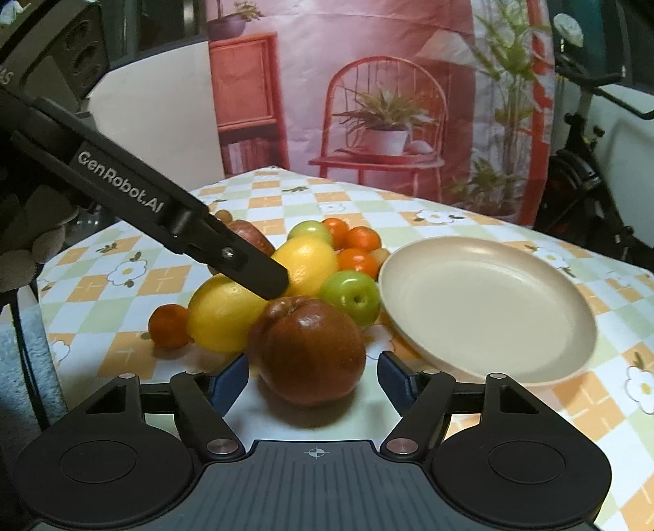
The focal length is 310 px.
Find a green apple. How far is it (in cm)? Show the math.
Position in the image: (352, 292)
Edges: (329, 277), (379, 311)
Apparent span = √((379 - 329)² + (311 - 277)²) = 60 px
Actual span ≈ 4.2 cm
Depth = focal length · actual span / apparent span = 310 · 4.2 / 60 = 21.7 cm
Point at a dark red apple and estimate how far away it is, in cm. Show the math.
Position in the image: (307, 349)
Edges: (258, 319), (356, 384)
Apparent span = √((356 - 258)² + (384 - 319)²) = 118 px
Actual span ≈ 5.7 cm
Depth = focal length · actual span / apparent span = 310 · 5.7 / 118 = 15.0 cm
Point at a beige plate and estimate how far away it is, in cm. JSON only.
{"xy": [480, 306], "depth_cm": 23.4}
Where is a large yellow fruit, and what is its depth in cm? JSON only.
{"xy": [310, 260], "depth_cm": 23.1}
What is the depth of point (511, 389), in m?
0.073
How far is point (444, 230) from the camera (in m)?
0.374
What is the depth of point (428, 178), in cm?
95.8
